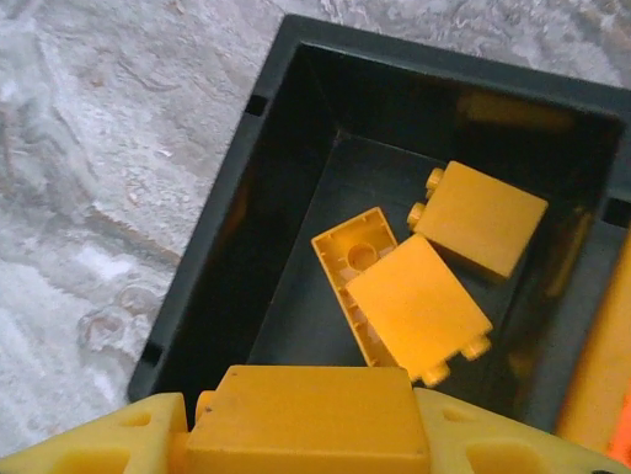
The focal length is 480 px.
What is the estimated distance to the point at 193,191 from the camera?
0.815 feet

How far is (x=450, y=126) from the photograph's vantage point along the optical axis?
18.1cm

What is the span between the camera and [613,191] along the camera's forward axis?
0.133 m

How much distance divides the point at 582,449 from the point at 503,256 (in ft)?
0.373

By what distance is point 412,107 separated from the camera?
0.584ft

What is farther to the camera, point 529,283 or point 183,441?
point 529,283

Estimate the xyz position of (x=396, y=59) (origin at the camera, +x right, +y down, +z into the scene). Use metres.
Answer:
(0.026, -0.056, 0.153)

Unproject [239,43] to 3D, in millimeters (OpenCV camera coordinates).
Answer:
(-41, -104, 257)

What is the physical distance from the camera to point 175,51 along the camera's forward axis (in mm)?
265

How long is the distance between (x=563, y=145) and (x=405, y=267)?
0.065 m

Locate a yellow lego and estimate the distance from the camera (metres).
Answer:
(308,441), 0.070 metres

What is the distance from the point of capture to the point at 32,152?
0.277 m

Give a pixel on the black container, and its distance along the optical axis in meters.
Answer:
(213, 244), 0.157 meters

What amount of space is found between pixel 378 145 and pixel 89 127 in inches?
6.58

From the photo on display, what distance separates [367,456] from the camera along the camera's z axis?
0.068 meters

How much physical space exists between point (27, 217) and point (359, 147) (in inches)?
7.68

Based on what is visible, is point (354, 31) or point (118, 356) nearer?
point (354, 31)

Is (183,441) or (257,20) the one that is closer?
(183,441)

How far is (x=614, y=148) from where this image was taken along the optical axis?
0.137 metres
